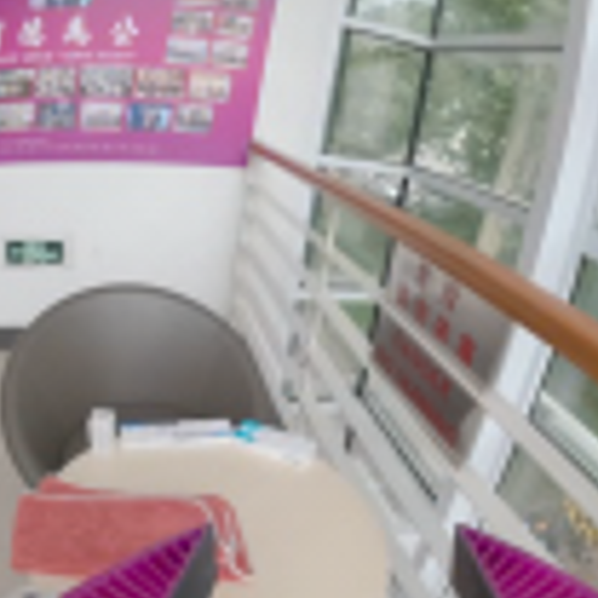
Euclidean the grey round-backed chair at (135, 359)–point (8, 66) ... 6 feet
camera depth of point (175, 393) ... 5 feet
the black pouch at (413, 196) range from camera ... No black pouch in this image
viewer distance to the magenta poster board at (89, 60) ... 7 feet
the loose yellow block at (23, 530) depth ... Not visible
distance camera to point (531, 2) ... 6 feet
3D distance between point (192, 20) and the wooden handrail at (560, 313) ... 8 feet
